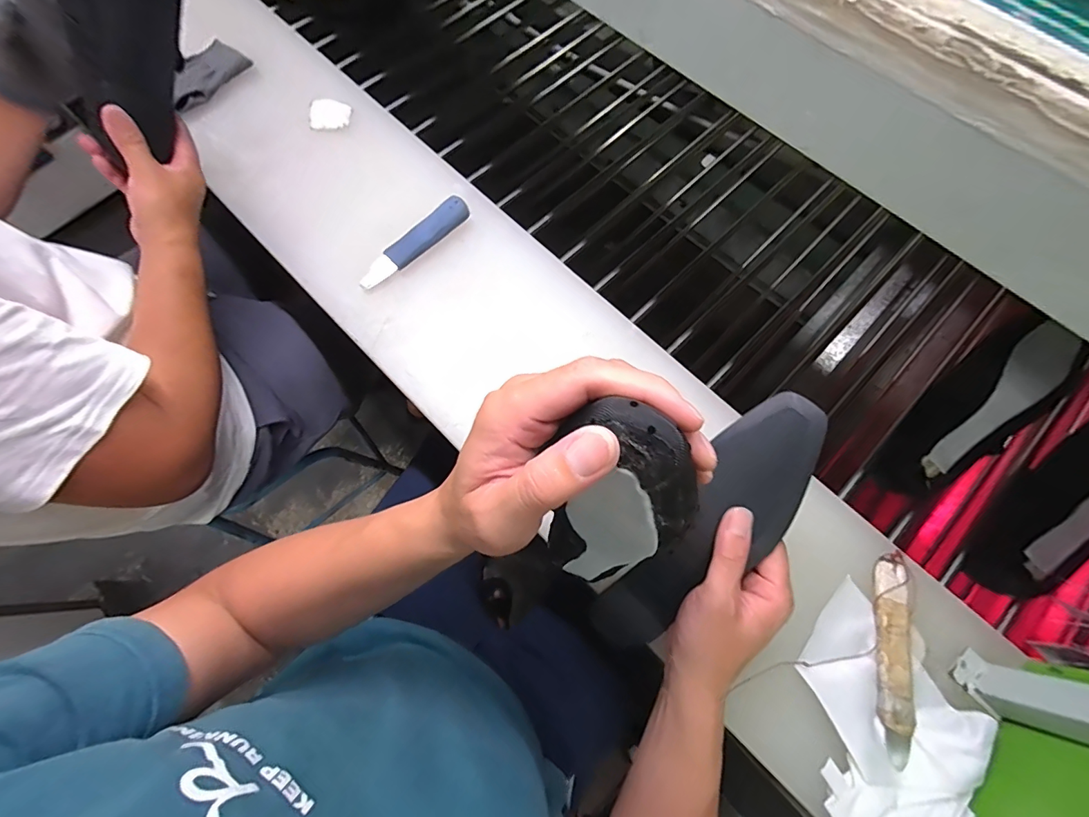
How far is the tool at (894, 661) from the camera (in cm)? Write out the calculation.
Edges: (889, 552), (898, 770)
Real size parallel to the image plane: about 19.8 cm
Size in pixels = sqrt((898 - 889)^2 + (770 - 552)^2) = 218 px
Focal length: about 460 px
Depth = focal length * real size / size in pixels = 460 * 19.8 / 218 = 41.8 cm
